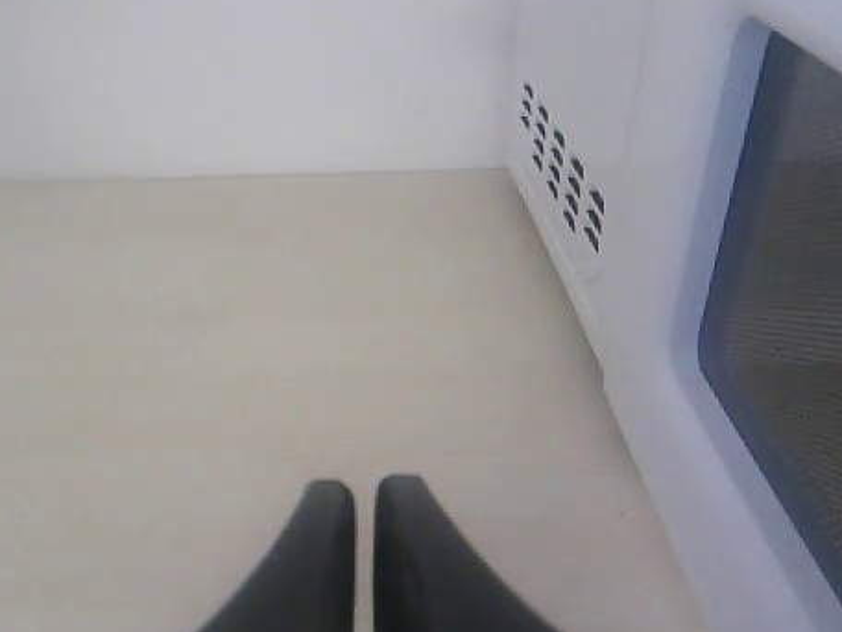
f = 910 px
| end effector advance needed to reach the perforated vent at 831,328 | 12.8 centimetres |
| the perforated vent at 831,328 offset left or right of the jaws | right by 12.2 centimetres |
